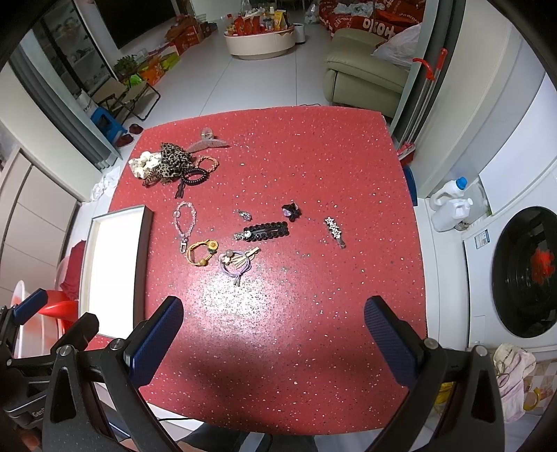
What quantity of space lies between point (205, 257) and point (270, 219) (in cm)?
14.1

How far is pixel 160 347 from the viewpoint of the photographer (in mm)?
83

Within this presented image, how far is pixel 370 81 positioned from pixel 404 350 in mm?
1186

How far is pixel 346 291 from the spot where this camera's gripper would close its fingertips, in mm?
251

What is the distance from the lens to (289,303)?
0.344 m

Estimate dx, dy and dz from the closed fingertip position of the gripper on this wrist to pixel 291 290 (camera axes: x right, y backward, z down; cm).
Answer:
(3.1, -22.2, 5.3)

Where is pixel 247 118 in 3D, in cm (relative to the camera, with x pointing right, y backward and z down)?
(-6.9, -51.9, -32.6)

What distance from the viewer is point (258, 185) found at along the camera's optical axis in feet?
1.417

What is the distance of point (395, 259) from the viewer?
0.348m

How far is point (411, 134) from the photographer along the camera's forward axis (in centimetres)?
80.4

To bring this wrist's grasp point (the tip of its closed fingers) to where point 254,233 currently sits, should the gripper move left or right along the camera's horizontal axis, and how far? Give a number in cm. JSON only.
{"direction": "left", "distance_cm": 3.4}

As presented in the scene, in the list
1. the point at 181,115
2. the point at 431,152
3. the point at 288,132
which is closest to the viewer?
the point at 288,132

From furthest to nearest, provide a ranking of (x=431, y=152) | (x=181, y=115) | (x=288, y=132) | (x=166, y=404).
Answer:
(x=181, y=115), (x=431, y=152), (x=288, y=132), (x=166, y=404)

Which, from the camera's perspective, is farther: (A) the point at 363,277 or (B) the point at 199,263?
(B) the point at 199,263

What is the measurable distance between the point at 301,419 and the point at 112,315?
17.28 inches

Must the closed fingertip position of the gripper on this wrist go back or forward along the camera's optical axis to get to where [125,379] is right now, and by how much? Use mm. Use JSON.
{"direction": "back", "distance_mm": 81}

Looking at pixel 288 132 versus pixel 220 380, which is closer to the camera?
pixel 220 380

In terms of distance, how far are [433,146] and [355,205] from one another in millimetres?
792

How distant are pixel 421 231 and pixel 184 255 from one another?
3.615 ft

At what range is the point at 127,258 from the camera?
0.401m

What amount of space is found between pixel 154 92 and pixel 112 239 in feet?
7.604

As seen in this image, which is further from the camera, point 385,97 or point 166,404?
point 385,97

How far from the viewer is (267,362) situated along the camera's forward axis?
312 millimetres

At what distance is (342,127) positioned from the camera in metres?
0.473

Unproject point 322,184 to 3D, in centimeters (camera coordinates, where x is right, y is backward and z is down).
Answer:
(10.2, -41.8, -10.7)

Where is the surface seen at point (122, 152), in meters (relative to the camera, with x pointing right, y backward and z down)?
(-1.291, -1.397, -0.728)

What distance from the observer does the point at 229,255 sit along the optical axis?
14.82 inches
